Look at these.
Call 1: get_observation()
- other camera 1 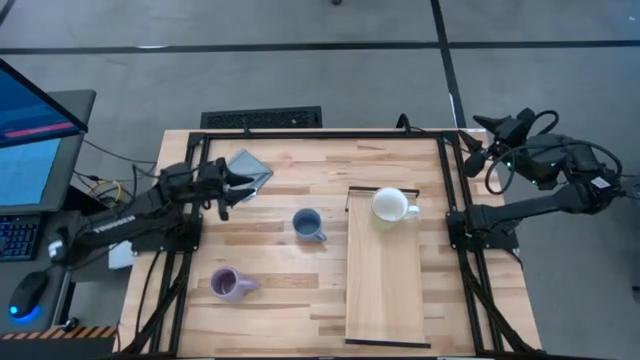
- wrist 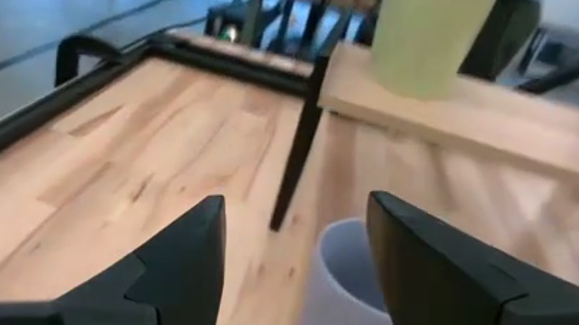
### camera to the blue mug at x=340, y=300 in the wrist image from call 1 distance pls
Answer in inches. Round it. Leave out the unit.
10

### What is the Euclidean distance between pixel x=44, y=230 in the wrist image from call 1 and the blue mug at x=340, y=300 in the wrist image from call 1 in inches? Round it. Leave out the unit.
10

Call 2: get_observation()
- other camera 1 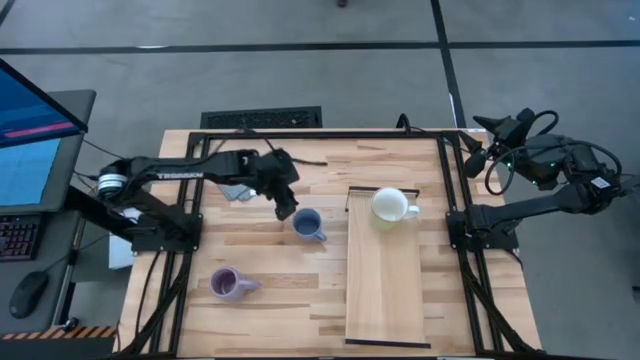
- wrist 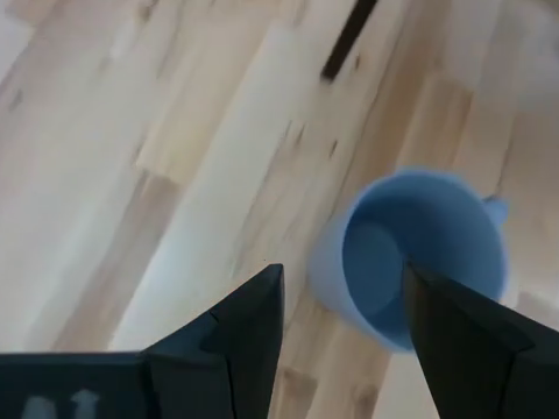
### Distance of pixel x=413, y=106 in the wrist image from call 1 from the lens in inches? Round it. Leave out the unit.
16

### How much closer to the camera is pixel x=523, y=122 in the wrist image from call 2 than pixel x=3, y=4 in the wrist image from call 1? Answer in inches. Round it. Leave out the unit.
110

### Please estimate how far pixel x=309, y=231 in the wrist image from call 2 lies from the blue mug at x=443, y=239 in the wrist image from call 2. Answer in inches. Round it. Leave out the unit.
4

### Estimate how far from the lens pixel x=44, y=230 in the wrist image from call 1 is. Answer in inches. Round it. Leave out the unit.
14

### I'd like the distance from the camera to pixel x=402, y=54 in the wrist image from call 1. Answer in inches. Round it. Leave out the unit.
16

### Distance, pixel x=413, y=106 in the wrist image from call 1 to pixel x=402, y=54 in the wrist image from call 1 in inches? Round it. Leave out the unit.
2

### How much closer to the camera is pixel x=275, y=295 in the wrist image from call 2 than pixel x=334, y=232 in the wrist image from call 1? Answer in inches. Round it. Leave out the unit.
8

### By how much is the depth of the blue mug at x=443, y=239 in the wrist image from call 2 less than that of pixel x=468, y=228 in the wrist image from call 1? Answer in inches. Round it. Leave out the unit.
13

